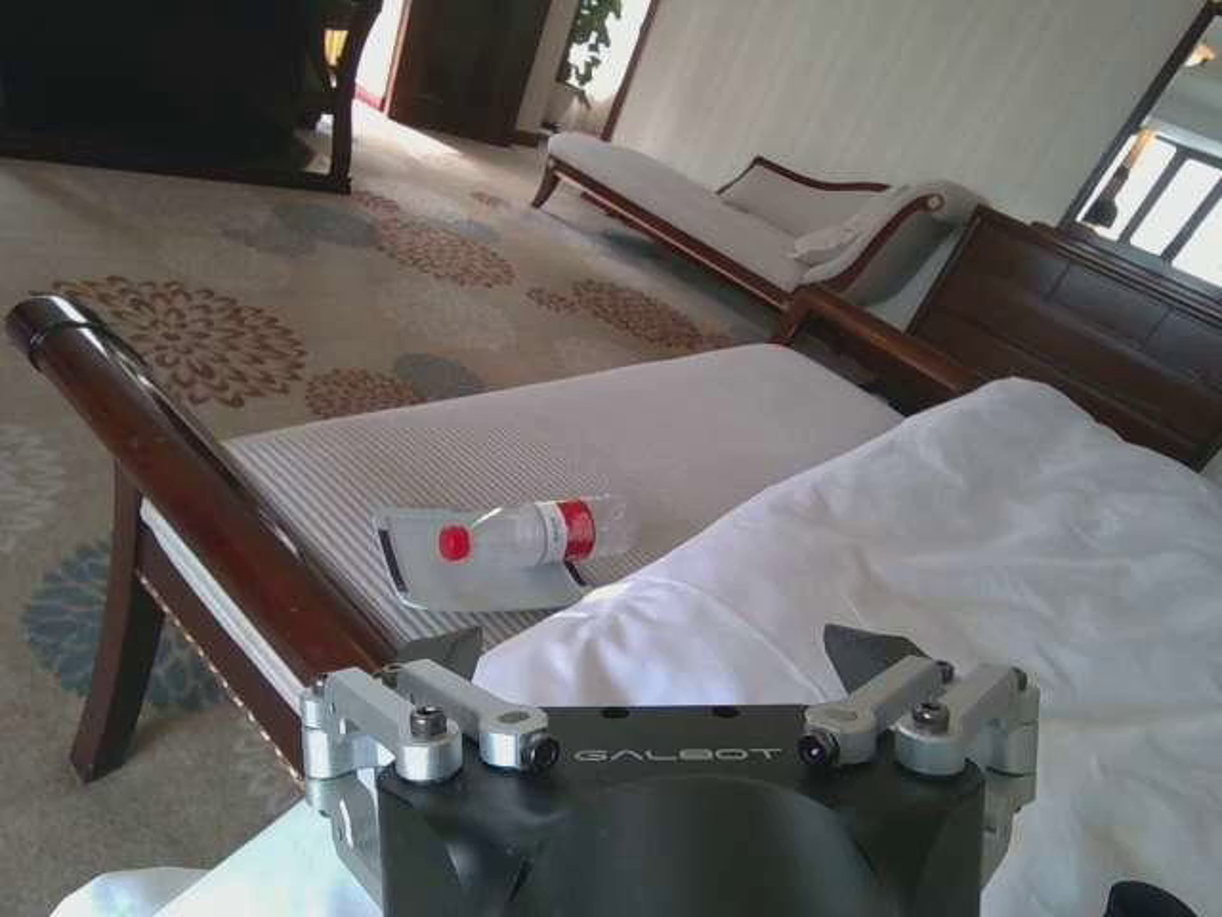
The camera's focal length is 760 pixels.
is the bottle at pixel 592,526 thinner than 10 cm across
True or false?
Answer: true
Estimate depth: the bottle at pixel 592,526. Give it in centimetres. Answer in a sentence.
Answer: The bottle at pixel 592,526 sits about 75.4 cm away.
